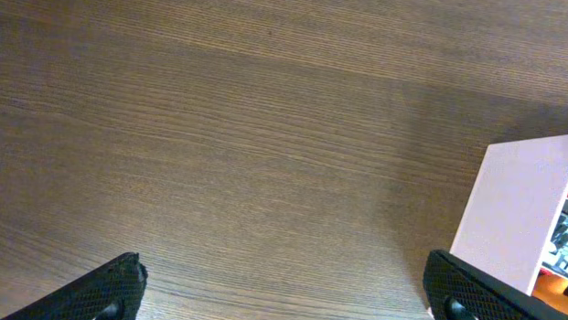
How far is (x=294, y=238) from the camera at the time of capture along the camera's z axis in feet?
1.02

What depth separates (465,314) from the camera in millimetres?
81

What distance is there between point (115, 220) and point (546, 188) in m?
0.39

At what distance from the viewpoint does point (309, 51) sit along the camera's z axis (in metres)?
0.32

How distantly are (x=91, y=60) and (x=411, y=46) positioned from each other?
1.148 ft

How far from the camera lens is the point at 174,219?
31.9cm

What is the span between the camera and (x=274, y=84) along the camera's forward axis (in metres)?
0.32

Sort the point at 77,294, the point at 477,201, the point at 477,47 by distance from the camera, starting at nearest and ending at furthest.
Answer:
1. the point at 77,294
2. the point at 477,201
3. the point at 477,47

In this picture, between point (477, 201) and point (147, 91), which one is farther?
point (147, 91)

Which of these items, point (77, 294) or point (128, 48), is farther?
point (128, 48)

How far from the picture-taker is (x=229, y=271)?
314mm

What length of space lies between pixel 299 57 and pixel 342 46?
0.155 feet

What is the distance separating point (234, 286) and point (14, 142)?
0.967 ft

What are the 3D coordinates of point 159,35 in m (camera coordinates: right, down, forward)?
(-0.137, -0.138, 0.328)

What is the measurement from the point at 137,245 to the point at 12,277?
0.479 ft

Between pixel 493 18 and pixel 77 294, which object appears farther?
pixel 493 18

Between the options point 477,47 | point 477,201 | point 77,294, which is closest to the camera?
point 77,294

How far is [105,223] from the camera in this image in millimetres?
323

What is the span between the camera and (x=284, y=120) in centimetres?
31.7

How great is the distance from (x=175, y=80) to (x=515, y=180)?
341mm

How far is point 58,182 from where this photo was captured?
32.8 centimetres

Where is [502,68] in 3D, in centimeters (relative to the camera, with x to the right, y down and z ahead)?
(23.0, -9.7, 30.8)

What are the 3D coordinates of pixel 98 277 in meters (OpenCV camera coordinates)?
(-0.047, 0.030, 0.074)
